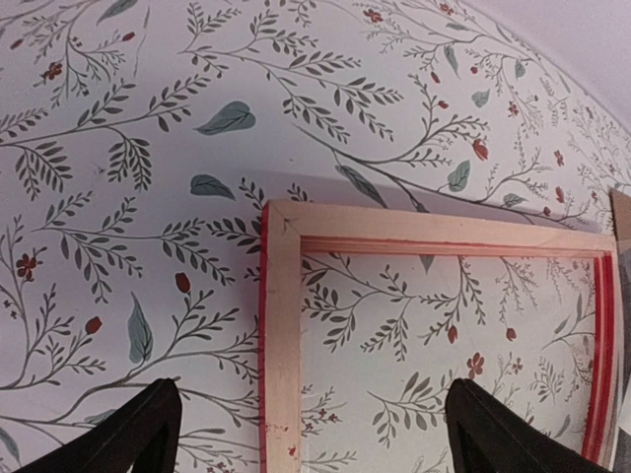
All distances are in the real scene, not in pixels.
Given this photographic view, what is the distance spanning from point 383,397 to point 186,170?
15.8 centimetres

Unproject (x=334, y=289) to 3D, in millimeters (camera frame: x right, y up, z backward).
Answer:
(11, -29, -169)

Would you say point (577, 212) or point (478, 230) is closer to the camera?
point (478, 230)

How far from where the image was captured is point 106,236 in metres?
0.14

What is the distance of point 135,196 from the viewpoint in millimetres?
148

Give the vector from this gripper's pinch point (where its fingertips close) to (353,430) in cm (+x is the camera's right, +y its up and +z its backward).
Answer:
(2.2, -5.5, -6.5)

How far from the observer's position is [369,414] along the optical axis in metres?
0.16

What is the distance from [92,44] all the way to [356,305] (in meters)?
0.22

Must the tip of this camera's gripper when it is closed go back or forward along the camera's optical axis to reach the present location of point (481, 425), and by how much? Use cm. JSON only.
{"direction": "back", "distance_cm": 2.3}

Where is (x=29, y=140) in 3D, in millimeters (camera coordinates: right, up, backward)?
(-154, 50, -133)

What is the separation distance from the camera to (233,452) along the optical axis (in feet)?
0.46

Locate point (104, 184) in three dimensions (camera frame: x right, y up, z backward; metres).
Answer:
(-0.103, 0.023, -0.144)

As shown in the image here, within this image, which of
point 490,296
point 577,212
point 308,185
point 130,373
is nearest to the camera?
point 130,373

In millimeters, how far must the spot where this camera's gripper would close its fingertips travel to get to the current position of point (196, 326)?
76

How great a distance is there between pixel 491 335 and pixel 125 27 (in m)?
0.31

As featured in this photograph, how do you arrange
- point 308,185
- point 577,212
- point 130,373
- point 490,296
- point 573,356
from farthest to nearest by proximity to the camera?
point 577,212, point 573,356, point 490,296, point 308,185, point 130,373

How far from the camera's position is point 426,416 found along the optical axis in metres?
0.17

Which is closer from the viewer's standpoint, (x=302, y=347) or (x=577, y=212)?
(x=302, y=347)

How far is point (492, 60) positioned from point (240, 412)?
1.085 ft

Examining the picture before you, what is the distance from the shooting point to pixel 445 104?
0.708ft

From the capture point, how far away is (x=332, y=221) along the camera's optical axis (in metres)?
0.15

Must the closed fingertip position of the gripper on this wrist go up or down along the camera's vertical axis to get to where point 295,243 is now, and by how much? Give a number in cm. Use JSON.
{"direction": "up", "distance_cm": 4.7}

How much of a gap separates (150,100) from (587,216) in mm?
376

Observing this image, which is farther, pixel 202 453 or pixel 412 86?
pixel 412 86

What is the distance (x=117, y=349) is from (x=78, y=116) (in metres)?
0.12

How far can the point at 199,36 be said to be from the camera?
0.17 meters

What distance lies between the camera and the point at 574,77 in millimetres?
309
